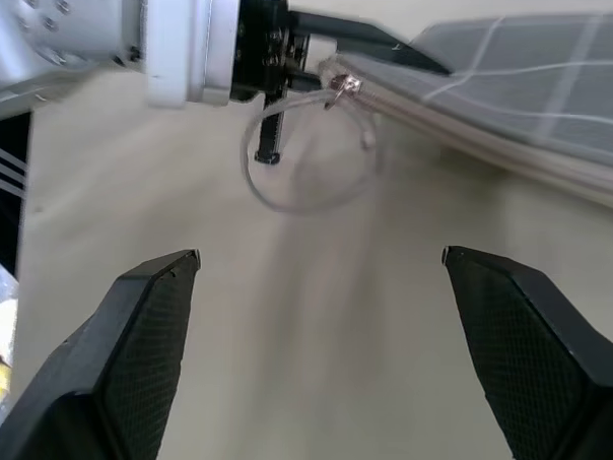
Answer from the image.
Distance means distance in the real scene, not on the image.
Pixel (x=165, y=87) is how far from pixel (x=348, y=70)? A rough figure will do.
Measured in 3D, the distance from pixel (x=348, y=70) to pixel (x=165, y=87) is 8 cm.
Let me know the depth of pixel (x=348, y=70). A rough figure will do.
The camera sees pixel (x=348, y=70) at a depth of 17 cm.
camera to pixel (x=336, y=285) distance pls
A rough figure will do.
The estimated depth of pixel (x=336, y=285) from the camera is 21 cm.
Please tell me the depth of pixel (x=165, y=87) as seen from the camera. A rough figure will do.
The depth of pixel (x=165, y=87) is 13 cm.
how far away is pixel (x=255, y=65) from pixel (x=336, y=285)
A rough figure will do.
The estimated distance from pixel (x=255, y=65) to pixel (x=336, y=285) is 11 cm.
whether pixel (x=85, y=22) is farther from the viewer than pixel (x=563, y=327)
(yes/no)
yes
Give the depth of pixel (x=255, y=65) relative to the camera. A rough figure will do.
Seen from the camera, pixel (x=255, y=65) lies at a depth of 16 cm.
